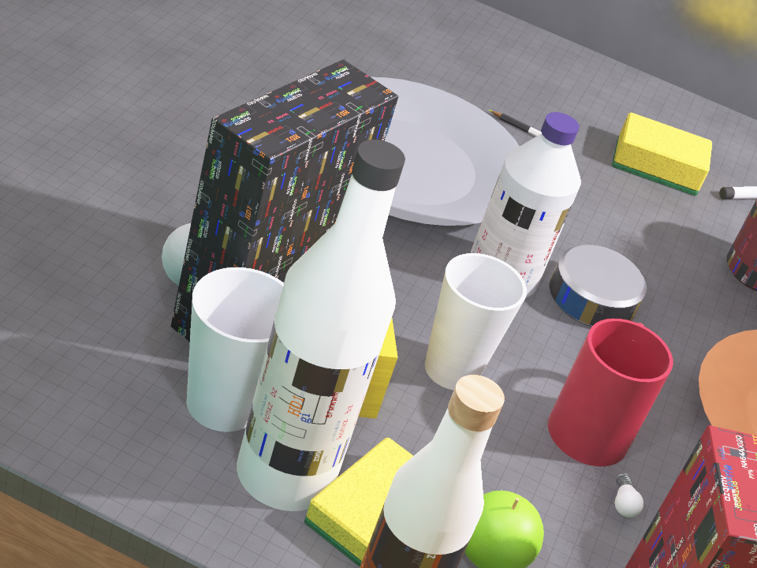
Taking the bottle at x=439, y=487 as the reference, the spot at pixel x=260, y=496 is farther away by 17cm.
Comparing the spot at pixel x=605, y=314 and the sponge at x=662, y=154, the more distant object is the sponge at x=662, y=154.
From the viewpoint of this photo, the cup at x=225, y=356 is 99cm away.
